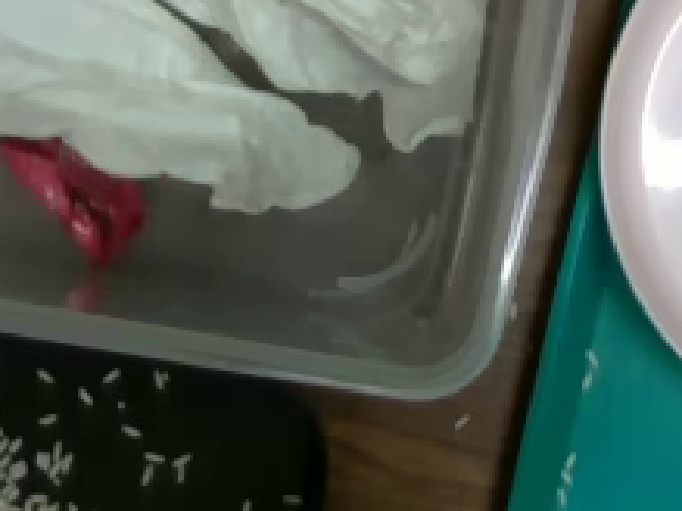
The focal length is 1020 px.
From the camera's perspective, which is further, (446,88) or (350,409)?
(350,409)

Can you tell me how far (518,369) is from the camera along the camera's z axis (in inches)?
13.01

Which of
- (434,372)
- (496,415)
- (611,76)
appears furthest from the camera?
(496,415)

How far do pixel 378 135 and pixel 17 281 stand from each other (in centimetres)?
12.3

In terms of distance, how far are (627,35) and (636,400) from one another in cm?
11.6

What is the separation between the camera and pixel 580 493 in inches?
12.81

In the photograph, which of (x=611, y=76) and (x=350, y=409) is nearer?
(x=611, y=76)

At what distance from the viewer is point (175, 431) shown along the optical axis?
1.114 ft

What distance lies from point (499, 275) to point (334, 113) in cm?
11.6

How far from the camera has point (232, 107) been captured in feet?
0.997

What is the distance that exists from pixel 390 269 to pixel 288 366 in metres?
0.098

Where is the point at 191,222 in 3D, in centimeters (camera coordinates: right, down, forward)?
(-4.9, -1.1, 34.0)

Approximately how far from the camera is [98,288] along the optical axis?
33.0 centimetres

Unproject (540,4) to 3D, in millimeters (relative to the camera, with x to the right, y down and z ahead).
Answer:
(48, -60, 236)

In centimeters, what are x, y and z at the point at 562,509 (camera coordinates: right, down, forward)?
(7.2, 8.1, 32.6)

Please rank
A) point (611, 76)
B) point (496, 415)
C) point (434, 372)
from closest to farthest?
point (434, 372)
point (611, 76)
point (496, 415)

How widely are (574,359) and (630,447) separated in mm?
33

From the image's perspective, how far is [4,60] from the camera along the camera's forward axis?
30.9cm

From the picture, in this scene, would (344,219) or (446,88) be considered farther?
(344,219)

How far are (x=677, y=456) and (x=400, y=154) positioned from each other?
132 millimetres

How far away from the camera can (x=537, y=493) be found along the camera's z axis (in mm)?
324

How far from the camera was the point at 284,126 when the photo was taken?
30.4cm

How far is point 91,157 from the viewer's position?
307 mm
